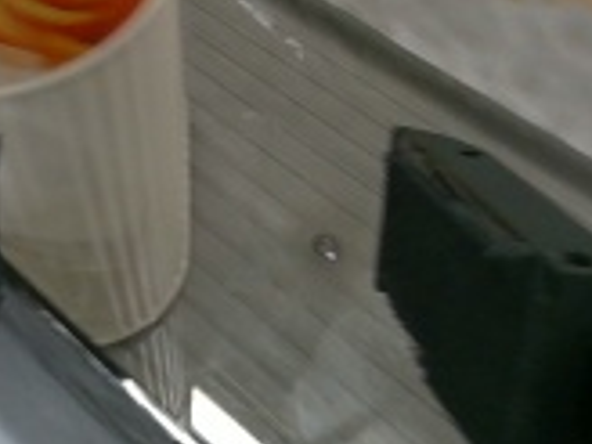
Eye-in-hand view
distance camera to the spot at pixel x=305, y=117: 0.246 m
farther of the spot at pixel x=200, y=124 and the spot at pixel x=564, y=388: the spot at pixel x=200, y=124
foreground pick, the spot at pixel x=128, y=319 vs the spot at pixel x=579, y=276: the spot at pixel x=579, y=276
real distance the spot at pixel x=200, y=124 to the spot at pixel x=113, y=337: 0.074 m
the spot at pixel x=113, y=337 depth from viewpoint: 0.203 m
